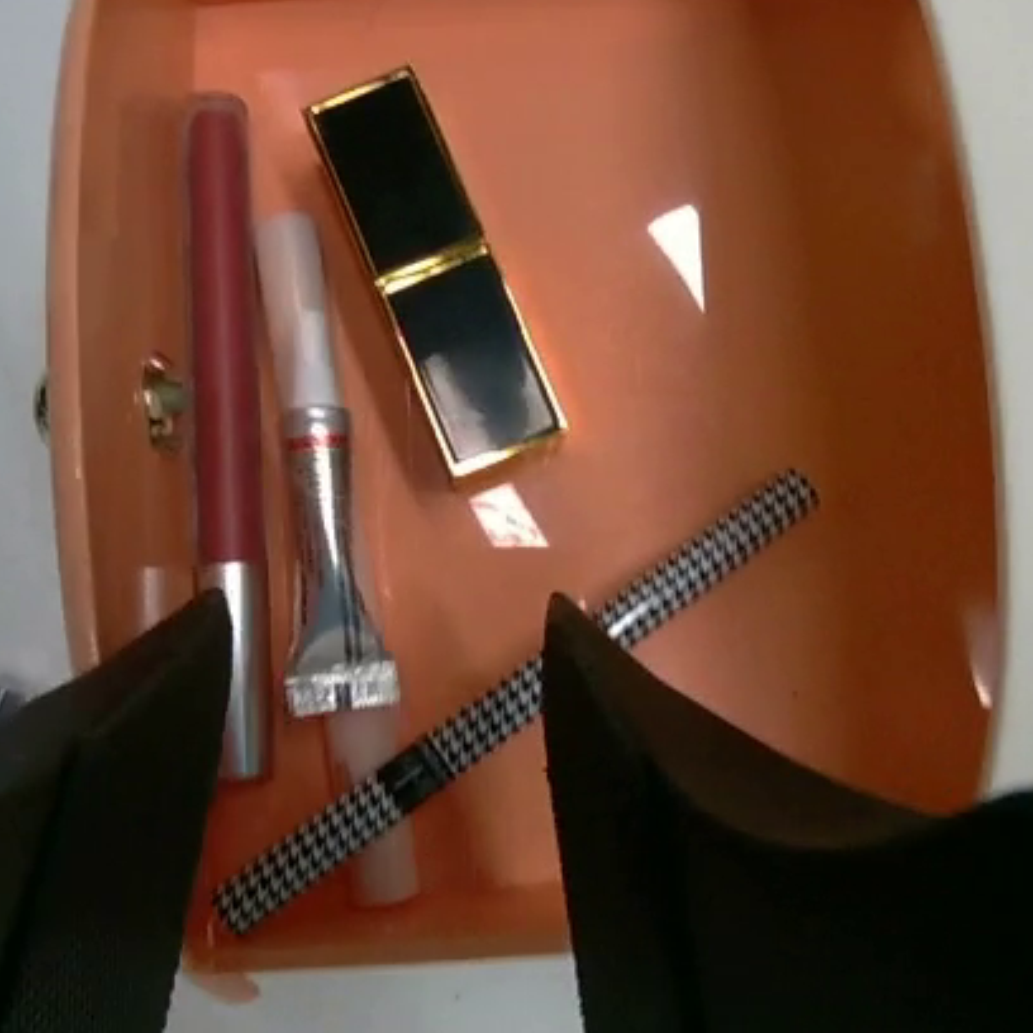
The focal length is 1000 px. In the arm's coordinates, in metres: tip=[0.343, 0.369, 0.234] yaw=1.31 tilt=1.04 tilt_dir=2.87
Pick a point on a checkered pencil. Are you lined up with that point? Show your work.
Checkered pencil: pixel (679, 565)
Spot straight below the gripper: (389, 622)
Gap right in the picture: about 0.054 m
Gap up in the picture: about 0.010 m
Picture right, in the arm's axes = (cos(yaw), sin(yaw)) = (cos(1.31), sin(1.31)) = (0.258, 0.966)
Picture up, in the arm's axes = (-sin(yaw), cos(yaw)) = (-0.966, 0.258)
Move = gap right * picture right + gap up * picture up = 0.054 * (0.258, 0.966) + 0.010 * (-0.966, 0.258) = (0.004, 0.055) m
New position = tip + move = (0.343, 0.369) + (0.004, 0.055) = (0.347, 0.424) m
Length of the move = sqrt(0.004^2 + 0.055^2) = 0.055 m
Lined up (within 0.02 m)? 0.055 >= 0.02, so no
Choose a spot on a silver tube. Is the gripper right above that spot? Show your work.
Silver tube: pixel (317, 565)
Spot straight below the gripper: (389, 622)
Gap right in the picture: about -0.013 m
Gap up in the picture: about 0.010 m
Picture right, in the arm's axes = (cos(yaw), sin(yaw)) = (cos(1.31), sin(1.31)) = (0.258, 0.966)
Picture up, in the arm's axes = (-sin(yaw), cos(yaw)) = (-0.966, 0.258)
Move = gap right * picture right + gap up * picture up = -0.013 * (0.258, 0.966) + 0.010 * (-0.966, 0.258) = (-0.013, -0.010) m
New position = tip + move = (0.343, 0.369) + (-0.013, -0.010) = (0.330, 0.359) m
Length of the move = sqrt((-0.013)^2 + (-0.010)^2) = 0.016 m
Lined up (within 0.02 m)? 0.016 < 0.02, so yes
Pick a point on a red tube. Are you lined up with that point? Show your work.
Red tube: pixel (219, 388)
Spot straight below the gripper: (389, 622)
Gap right in the picture: about -0.031 m
Gap up in the picture: about 0.042 m
Picture right, in the arm's axes = (cos(yaw), sin(yaw)) = (cos(1.31), sin(1.31)) = (0.258, 0.966)
Picture up, in the arm's axes = (-sin(yaw), cos(yaw)) = (-0.966, 0.258)
Move = gap right * picture right + gap up * picture up = -0.031 * (0.258, 0.966) + 0.042 * (-0.966, 0.258) = (-0.049, -0.019) m
New position = tip + move = (0.343, 0.369) + (-0.049, -0.019) = (0.294, 0.350) m
Length of the move = sqrt((-0.049)^2 + (-0.019)^2) = 0.053 m
Lined up (within 0.02 m)? 0.053 >= 0.02, so no
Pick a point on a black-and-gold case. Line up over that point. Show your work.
Black-and-gold case: pixel (436, 274)
Spot straight below the gripper: (389, 622)
Gap right in the picture: about 0.009 m
Gap up in the picture: about 0.060 m
Picture right, in the arm's axes = (cos(yaw), sin(yaw)) = (cos(1.31), sin(1.31)) = (0.258, 0.966)
Picture up, in the arm's axes = (-sin(yaw), cos(yaw)) = (-0.966, 0.258)
Move = gap right * picture right + gap up * picture up = 0.009 * (0.258, 0.966) + 0.060 * (-0.966, 0.258) = (-0.056, 0.024) m
New position = tip + move = (0.343, 0.369) + (-0.056, 0.024) = (0.287, 0.393) m
Length of the move = sqrt((-0.056)^2 + 0.024^2) = 0.061 m
Already lined up (within 0.02 m)? 0.061 >= 0.02, so no
